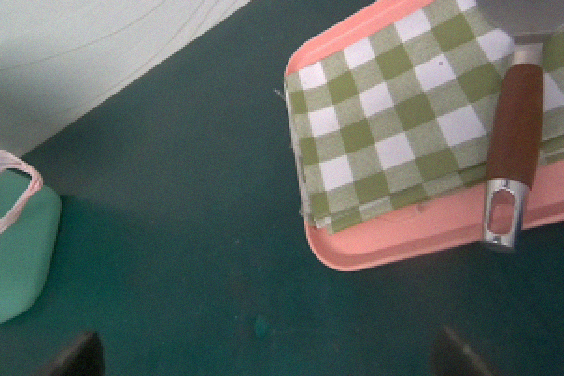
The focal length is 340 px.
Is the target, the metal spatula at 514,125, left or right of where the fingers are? right
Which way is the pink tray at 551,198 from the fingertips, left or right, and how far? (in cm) right: 16.4cm
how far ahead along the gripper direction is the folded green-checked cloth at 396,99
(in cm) 20.6cm
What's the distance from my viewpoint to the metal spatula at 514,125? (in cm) 20.1cm
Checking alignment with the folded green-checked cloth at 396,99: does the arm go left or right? right
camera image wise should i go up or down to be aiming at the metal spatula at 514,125 up
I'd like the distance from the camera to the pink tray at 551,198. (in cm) 19.4cm
